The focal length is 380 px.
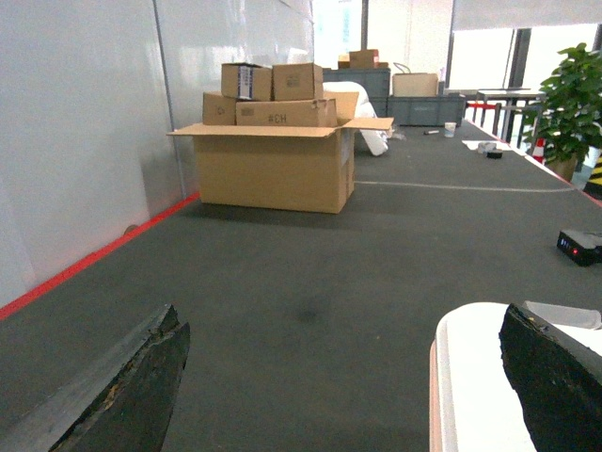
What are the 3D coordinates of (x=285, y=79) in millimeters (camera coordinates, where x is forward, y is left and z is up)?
(1077, 62, 443)

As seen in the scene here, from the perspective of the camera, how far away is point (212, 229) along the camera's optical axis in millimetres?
1042

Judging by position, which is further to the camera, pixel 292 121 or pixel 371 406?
pixel 292 121

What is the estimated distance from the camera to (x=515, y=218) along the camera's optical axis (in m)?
1.07

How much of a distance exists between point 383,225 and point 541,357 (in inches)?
38.39

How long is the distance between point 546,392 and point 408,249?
843 millimetres

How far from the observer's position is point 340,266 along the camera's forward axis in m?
0.83

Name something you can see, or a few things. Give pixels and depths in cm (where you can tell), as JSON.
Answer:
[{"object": "white lid", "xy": [470, 377], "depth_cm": 29.8}, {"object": "dark mat", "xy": [310, 282], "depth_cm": 76.6}, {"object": "cardboard carton", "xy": [273, 165]}]

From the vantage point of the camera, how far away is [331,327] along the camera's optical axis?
629mm

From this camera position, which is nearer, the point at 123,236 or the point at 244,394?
the point at 244,394

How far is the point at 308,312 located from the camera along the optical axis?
0.67 meters

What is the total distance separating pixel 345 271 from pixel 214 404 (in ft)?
1.32

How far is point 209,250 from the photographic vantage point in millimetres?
918

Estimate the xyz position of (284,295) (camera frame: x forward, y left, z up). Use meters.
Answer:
(0.725, 0.044, -0.113)

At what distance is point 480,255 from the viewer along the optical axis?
0.86m

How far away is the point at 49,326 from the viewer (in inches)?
25.85

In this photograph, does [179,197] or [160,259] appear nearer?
[160,259]

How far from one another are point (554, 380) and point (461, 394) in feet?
0.75
